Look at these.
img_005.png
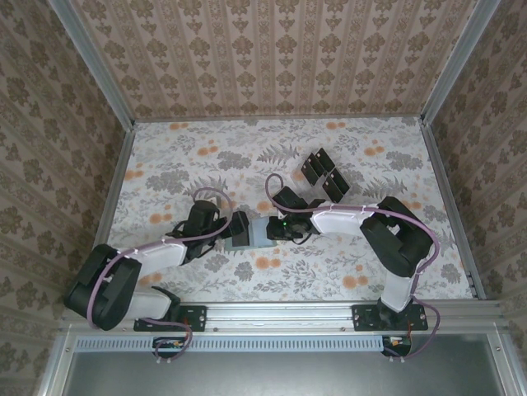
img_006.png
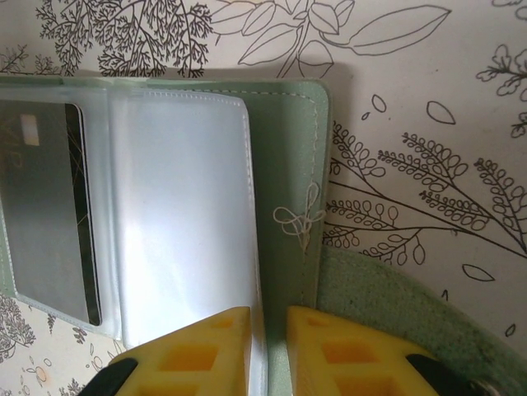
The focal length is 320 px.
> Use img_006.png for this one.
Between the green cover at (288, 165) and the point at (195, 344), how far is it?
approx. 4.8 cm
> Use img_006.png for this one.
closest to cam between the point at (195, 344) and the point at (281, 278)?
the point at (195, 344)
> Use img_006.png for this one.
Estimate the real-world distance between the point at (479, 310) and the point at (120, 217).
approx. 10.8 cm
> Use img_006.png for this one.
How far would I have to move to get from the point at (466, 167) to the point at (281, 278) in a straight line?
approx. 5.4 cm
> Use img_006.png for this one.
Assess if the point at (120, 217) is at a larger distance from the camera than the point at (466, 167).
yep
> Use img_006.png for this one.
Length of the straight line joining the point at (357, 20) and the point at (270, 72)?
approx. 2.4 cm
